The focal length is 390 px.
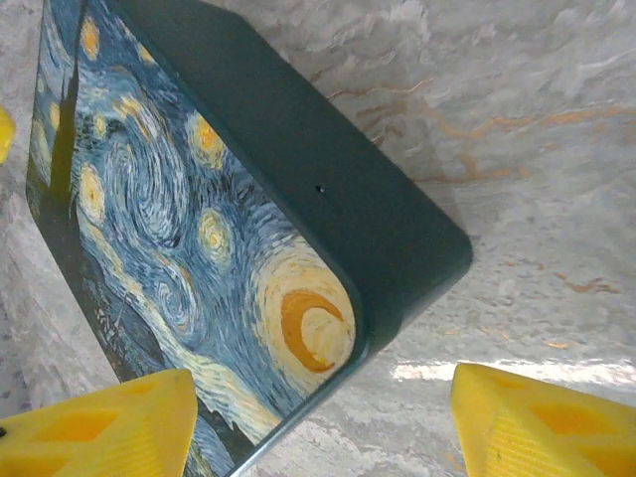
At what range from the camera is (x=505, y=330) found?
0.13 meters

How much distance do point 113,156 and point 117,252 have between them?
0.118 feet

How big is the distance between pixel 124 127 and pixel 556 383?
163 mm

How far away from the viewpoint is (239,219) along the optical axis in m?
0.10

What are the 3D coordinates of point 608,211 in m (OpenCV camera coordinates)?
(0.083, -0.008, 0.110)

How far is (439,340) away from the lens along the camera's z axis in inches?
5.86

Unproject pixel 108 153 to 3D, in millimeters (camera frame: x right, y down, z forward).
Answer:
(-73, -29, 134)

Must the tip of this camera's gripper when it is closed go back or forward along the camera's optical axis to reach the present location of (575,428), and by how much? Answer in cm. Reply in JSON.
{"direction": "back", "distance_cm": 2.2}

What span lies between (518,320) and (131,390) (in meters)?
0.12

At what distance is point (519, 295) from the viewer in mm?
129

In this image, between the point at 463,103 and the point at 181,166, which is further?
the point at 463,103

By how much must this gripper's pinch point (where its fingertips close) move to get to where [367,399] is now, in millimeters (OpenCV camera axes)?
(20, 38, 82)

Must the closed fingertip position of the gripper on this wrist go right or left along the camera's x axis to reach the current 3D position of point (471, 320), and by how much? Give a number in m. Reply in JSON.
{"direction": "right", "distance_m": 0.054}

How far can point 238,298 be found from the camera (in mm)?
104

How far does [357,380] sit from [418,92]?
0.12 metres

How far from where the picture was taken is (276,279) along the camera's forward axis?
9.3 cm

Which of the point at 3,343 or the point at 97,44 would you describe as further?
the point at 3,343

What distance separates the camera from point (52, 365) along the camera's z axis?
18.62 inches

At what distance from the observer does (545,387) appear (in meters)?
0.08

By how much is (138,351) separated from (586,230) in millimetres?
159

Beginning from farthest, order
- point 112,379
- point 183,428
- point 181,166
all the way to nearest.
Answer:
1. point 112,379
2. point 181,166
3. point 183,428

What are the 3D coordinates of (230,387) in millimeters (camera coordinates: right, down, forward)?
(-26, 44, 113)

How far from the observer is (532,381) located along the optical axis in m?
0.08

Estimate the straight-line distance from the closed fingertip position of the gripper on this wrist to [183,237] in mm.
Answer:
59

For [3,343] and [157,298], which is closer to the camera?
[157,298]

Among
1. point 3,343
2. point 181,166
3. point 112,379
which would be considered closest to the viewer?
point 181,166

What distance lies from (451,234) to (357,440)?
114 mm
